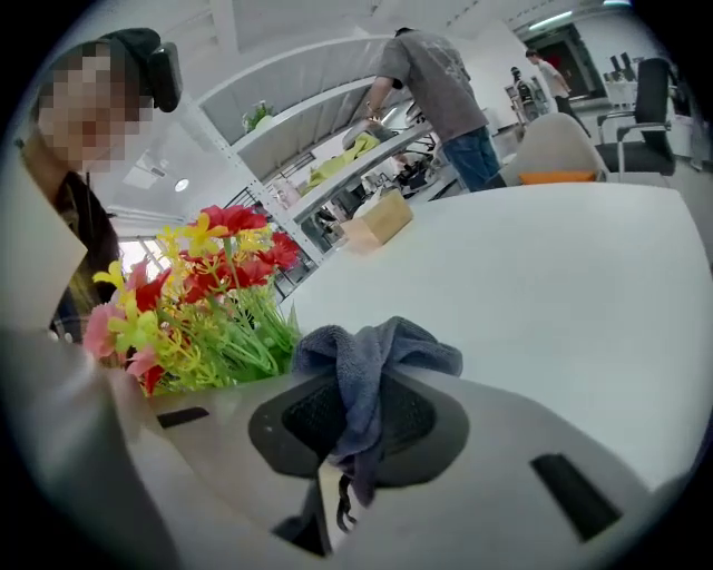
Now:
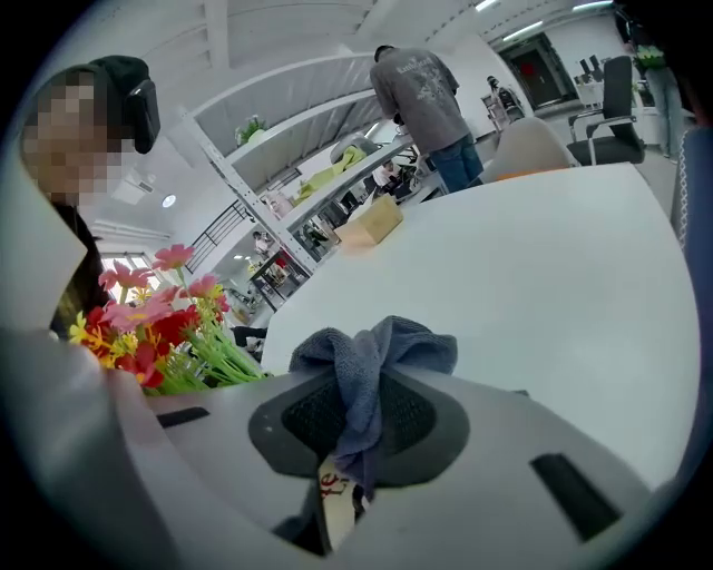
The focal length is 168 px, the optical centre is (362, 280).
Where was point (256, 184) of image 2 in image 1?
[264, 171]
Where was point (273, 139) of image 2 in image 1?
[282, 125]
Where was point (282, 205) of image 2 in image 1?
[289, 194]
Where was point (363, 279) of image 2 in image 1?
[363, 286]
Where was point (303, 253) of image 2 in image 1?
[309, 244]
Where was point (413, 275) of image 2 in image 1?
[414, 292]
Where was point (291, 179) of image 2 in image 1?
[304, 164]
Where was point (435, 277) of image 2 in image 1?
[436, 300]
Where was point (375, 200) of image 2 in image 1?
[383, 197]
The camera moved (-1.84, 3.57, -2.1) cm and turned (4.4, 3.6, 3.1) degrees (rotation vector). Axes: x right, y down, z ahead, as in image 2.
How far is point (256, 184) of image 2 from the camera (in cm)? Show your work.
Match in image 1: (264, 171)
Lens distortion: too large to triangulate
Depth by eye ≈ 104.6 cm
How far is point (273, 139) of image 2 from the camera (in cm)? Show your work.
Match in image 1: (282, 125)
Lens distortion: too large to triangulate
Depth by eye ≈ 67.7 cm
